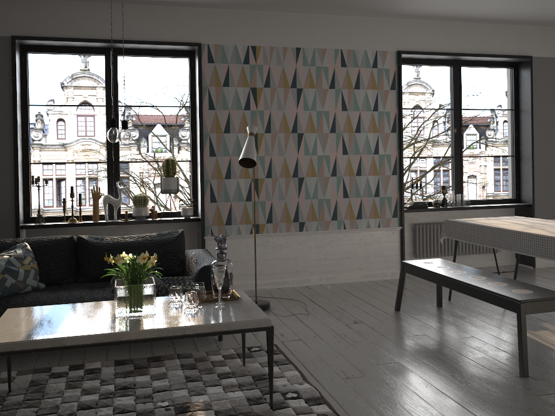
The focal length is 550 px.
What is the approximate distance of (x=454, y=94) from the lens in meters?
6.76

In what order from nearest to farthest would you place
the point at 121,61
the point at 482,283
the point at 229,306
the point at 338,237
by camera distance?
1. the point at 229,306
2. the point at 482,283
3. the point at 338,237
4. the point at 121,61

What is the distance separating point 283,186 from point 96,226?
2.03 meters

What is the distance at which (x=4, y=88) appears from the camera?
5.23 meters

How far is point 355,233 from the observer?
6.31 meters

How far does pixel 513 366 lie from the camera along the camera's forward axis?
3682 mm

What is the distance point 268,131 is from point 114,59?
178 centimetres

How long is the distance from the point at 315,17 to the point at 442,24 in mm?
1581

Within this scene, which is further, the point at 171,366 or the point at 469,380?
the point at 171,366

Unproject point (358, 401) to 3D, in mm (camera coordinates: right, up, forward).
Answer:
(453, -1074, 3174)

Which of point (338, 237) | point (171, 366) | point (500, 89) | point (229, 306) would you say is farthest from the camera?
point (500, 89)

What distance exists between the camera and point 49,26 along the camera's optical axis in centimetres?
529

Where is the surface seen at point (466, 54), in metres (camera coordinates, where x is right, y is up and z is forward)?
(2.25, 1.82, 6.51)

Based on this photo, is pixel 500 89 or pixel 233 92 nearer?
pixel 233 92

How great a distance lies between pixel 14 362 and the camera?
12.7 ft

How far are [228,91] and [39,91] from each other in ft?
104

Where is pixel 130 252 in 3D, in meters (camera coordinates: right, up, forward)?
(-1.20, -0.36, 4.54)

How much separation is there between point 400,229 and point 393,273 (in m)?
0.51

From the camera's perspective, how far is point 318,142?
6.13 m

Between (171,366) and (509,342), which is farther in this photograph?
(509,342)

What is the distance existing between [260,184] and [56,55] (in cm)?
3223

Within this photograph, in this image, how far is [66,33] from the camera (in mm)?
5340

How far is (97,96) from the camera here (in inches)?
1360
